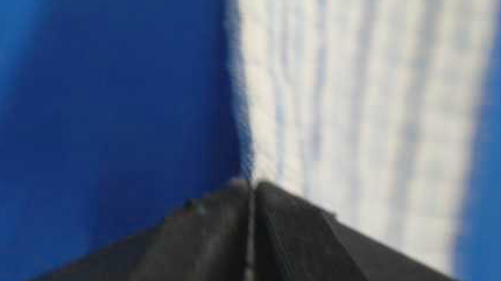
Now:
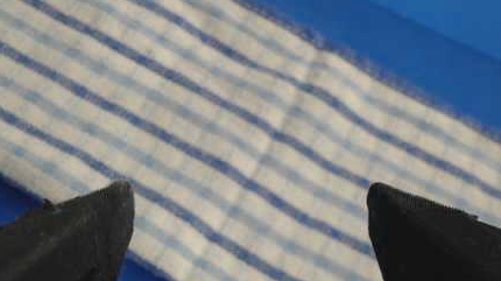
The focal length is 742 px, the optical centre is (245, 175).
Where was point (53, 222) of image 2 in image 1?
on the gripper
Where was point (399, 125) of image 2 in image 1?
out of view
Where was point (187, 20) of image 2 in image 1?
out of view
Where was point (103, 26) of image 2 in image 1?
out of view
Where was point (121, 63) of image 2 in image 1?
out of view
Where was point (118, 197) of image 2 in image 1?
on the gripper
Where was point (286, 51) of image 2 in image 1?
out of view
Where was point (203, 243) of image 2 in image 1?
out of view
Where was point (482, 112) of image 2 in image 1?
out of view
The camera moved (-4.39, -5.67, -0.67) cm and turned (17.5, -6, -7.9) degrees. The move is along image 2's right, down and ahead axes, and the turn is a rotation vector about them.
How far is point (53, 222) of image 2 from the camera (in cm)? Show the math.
Same point in image 1: it moves with the camera, so can't triangulate
Estimated depth ≈ 13.0 cm
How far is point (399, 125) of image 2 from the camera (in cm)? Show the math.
Same point in image 1: out of view, so can't triangulate
Estimated depth ≈ 32.3 cm
